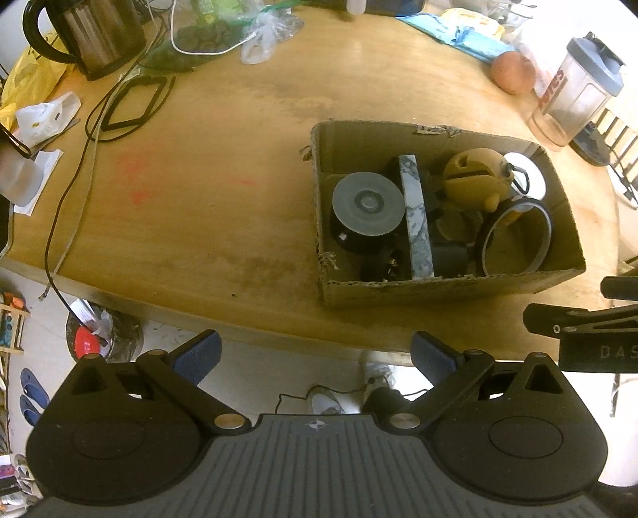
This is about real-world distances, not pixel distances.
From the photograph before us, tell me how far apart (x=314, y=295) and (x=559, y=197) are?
246mm

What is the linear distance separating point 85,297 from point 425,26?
25.87 inches

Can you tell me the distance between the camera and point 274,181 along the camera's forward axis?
280 mm

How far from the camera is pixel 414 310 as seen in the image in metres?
0.241

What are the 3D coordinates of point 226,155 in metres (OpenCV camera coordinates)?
(-0.095, -0.116, 0.291)

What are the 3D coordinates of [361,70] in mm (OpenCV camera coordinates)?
(62, -266, 338)

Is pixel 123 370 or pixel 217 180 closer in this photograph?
pixel 123 370

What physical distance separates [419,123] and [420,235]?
18.4 cm

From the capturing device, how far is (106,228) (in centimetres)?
26.5

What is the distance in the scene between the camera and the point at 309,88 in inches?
12.76

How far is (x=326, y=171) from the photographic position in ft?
0.867

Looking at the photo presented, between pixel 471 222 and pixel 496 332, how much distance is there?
0.350 ft

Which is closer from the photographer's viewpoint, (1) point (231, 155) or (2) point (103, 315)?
(1) point (231, 155)

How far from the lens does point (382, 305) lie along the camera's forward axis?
0.237 meters

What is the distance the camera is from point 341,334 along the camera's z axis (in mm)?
236

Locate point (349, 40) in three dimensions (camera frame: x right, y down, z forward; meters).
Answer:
(0.054, -0.355, 0.367)

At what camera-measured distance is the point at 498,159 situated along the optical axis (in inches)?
7.36

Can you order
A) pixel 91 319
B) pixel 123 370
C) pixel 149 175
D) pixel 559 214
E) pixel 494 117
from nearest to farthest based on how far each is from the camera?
pixel 123 370 → pixel 559 214 → pixel 149 175 → pixel 494 117 → pixel 91 319

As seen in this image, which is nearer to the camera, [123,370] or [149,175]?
[123,370]

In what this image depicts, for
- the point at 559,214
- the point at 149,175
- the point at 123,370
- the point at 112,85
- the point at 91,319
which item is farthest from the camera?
the point at 91,319

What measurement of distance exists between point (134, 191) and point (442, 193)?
321 millimetres

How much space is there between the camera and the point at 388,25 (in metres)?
0.392

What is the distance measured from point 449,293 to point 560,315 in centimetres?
9.3
